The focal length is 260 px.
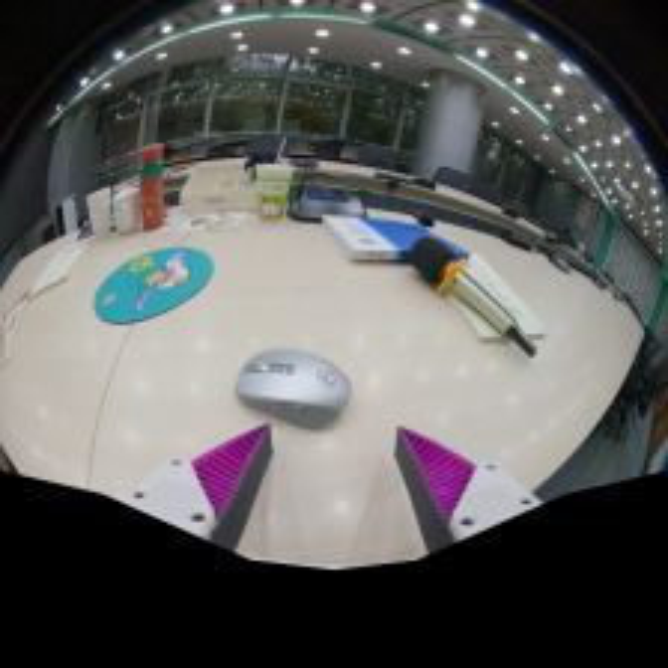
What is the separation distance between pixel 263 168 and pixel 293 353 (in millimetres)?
452

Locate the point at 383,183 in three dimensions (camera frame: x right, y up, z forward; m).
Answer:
(0.345, 1.060, 1.609)

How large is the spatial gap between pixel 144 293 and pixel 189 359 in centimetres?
16.3

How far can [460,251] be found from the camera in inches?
20.35

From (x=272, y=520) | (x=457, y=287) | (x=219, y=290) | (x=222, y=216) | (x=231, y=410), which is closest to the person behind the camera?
(x=272, y=520)

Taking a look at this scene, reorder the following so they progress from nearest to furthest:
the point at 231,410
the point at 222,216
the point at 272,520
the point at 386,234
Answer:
the point at 272,520
the point at 231,410
the point at 386,234
the point at 222,216

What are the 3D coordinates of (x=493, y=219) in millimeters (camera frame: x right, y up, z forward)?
(1483, 1063, 1924)

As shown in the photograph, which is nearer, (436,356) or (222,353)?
(222,353)

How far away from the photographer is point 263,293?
1.125 feet

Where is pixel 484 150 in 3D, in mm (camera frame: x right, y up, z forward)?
(4144, 5039, 4866)

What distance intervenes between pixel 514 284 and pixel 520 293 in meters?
0.04

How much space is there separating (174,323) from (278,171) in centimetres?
38.9

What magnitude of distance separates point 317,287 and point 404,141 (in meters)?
6.17

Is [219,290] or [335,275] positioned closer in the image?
[219,290]

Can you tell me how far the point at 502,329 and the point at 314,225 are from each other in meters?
0.46

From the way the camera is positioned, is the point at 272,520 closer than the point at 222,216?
Yes

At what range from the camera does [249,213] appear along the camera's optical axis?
0.60 meters

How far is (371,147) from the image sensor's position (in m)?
2.68

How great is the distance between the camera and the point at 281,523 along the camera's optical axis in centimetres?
14.6

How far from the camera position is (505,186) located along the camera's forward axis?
5825mm

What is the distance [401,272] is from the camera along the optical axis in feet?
1.50

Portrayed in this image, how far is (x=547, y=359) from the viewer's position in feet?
1.12

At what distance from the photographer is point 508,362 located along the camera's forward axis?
1.040 feet
